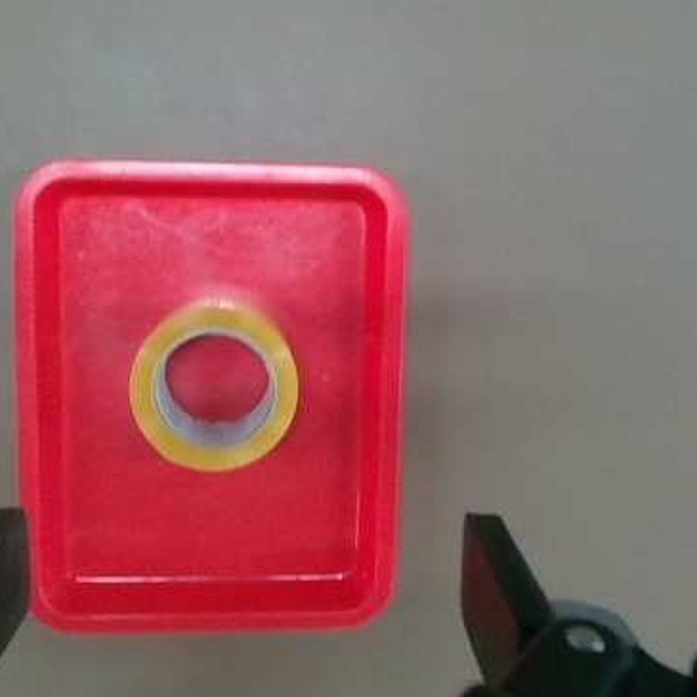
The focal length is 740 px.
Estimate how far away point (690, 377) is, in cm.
56.7
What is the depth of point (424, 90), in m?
0.533
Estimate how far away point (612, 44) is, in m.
0.539
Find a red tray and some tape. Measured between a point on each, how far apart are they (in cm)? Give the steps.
Red tray: pixel (146, 541), depth ≈ 55.0 cm
Tape: pixel (191, 442), depth ≈ 49.4 cm
Gap across the image ≈ 9.8 cm
Depth gap = 55.0 - 49.4 = 5.6 cm
Total distance = √(gap across the image² + depth gap²) = √(9.8² + 5.6²) = 11.3 cm
